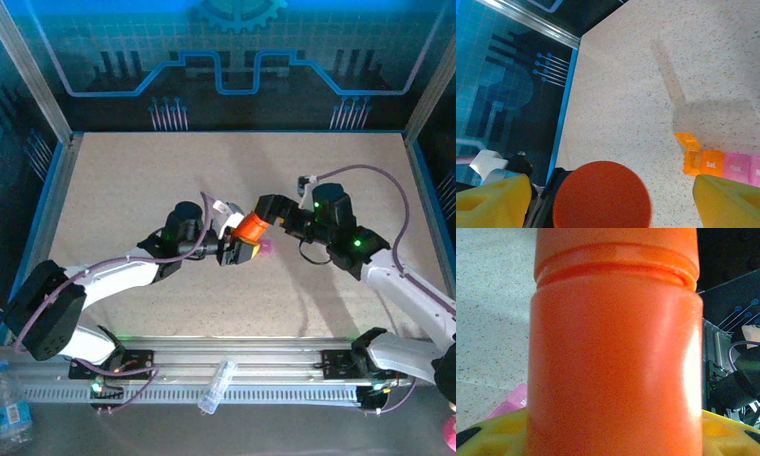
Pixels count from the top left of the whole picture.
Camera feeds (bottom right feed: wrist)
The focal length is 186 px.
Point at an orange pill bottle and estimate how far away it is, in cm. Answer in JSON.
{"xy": [615, 356], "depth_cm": 4.5}
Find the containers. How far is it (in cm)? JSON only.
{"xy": [512, 402], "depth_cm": 21.1}
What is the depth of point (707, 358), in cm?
48.0
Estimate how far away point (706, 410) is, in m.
0.365
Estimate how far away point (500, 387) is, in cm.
23.8
